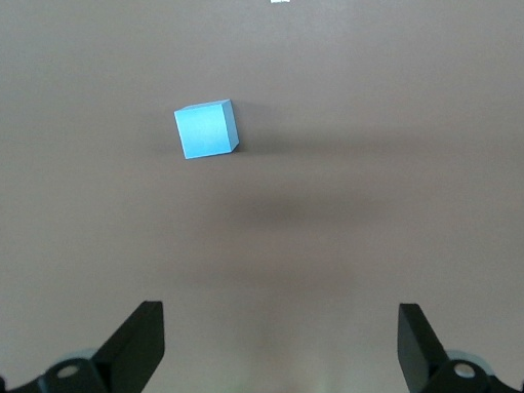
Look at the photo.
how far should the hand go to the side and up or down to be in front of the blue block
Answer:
Left: 11.6 centimeters / up: 7.6 centimeters
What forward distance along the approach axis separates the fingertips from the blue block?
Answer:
Roughly 33.2 centimeters
